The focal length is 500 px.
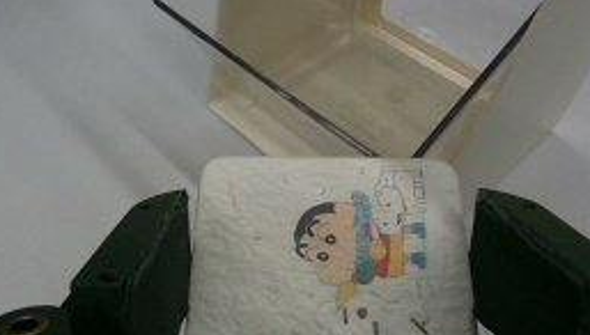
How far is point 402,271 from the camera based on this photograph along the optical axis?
0.087 m

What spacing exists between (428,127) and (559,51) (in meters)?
0.089

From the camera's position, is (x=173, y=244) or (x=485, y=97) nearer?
(x=173, y=244)

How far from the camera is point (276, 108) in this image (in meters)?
0.266

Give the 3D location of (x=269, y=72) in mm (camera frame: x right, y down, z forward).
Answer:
(-14, -54, 285)

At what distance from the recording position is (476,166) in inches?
7.43

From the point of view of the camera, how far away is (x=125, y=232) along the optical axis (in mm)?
79

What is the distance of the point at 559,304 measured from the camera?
0.068 m

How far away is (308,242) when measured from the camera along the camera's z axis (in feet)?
0.295

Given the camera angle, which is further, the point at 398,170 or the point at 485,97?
the point at 485,97

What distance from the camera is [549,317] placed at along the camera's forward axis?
70 millimetres

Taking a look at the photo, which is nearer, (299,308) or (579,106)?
(299,308)

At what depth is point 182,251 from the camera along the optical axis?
86 millimetres

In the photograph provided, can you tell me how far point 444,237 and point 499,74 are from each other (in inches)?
3.05

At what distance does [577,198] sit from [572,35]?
0.090 m

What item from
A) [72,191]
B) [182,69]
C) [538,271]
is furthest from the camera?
[182,69]

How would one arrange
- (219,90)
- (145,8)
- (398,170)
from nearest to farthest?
(398,170) < (219,90) < (145,8)

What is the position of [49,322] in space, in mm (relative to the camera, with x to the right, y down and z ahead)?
(-32, 20, 63)

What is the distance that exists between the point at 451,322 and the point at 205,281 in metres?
0.043

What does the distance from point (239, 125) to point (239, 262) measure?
17.9 centimetres

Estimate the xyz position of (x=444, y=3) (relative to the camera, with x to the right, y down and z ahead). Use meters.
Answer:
(0.101, -0.111, 0.344)

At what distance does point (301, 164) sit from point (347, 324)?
1.25 inches

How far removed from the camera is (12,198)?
0.757 feet
